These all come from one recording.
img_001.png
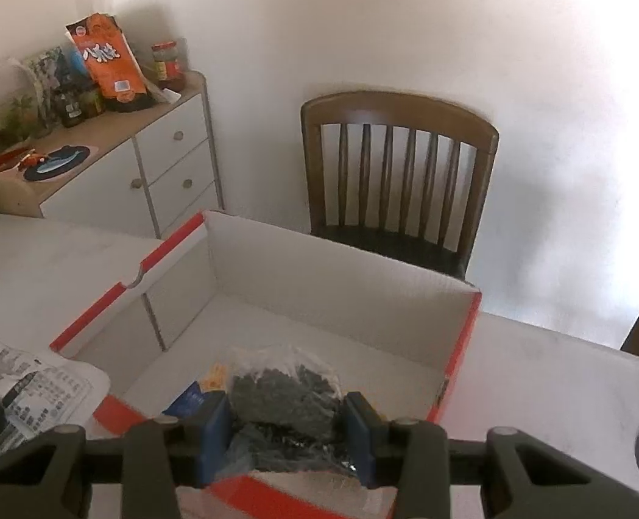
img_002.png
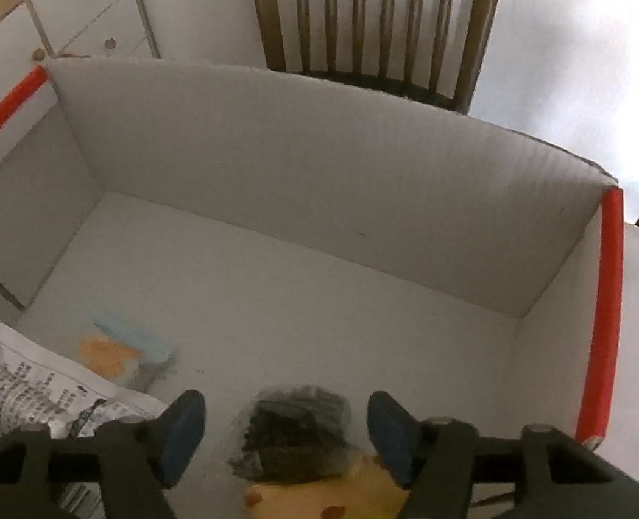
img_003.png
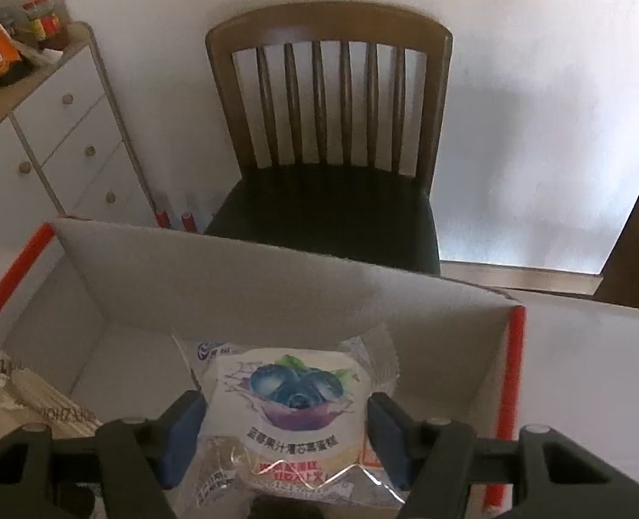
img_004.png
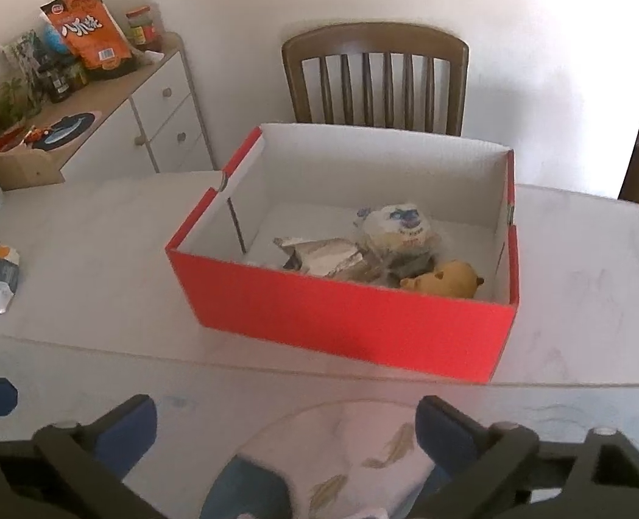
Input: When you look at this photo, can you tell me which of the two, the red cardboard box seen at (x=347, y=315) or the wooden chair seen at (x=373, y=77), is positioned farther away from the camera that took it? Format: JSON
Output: {"answer": "wooden chair"}
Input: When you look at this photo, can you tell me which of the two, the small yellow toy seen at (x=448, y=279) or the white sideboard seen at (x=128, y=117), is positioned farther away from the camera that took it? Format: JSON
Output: {"answer": "white sideboard"}
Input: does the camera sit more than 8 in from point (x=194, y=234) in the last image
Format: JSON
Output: {"answer": true}
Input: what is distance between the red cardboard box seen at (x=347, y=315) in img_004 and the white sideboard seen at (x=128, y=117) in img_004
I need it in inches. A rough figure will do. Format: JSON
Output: {"answer_in": 31}
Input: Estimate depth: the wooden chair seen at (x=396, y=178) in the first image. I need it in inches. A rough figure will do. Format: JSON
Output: {"answer_in": 43}
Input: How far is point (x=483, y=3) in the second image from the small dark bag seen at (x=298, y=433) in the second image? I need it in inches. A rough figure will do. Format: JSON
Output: {"answer_in": 30}
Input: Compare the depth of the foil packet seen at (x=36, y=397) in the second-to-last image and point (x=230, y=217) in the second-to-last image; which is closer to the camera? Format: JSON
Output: {"answer": "foil packet seen at (x=36, y=397) in the second-to-last image"}
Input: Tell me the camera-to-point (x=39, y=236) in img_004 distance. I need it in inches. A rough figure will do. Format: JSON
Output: {"answer_in": 23}
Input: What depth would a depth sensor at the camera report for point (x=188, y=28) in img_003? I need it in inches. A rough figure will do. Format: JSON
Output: {"answer_in": 32}
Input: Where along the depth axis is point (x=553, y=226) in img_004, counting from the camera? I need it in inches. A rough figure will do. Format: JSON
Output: {"answer_in": 19}
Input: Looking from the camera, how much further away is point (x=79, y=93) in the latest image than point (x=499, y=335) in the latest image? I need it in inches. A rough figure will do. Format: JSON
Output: {"answer_in": 25}
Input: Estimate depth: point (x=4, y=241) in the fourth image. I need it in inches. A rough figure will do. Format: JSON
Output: {"answer_in": 23}
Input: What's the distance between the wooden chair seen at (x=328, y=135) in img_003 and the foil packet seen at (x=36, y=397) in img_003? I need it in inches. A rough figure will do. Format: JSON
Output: {"answer_in": 34}
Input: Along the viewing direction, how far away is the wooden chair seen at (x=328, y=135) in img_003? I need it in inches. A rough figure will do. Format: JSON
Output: {"answer_in": 37}
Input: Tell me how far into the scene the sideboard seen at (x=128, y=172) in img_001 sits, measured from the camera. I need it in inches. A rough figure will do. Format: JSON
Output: {"answer_in": 35}
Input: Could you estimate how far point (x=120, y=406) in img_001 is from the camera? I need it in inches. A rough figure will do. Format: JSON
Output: {"answer_in": 10}
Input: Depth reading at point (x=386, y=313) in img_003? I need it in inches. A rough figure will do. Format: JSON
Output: {"answer_in": 9}
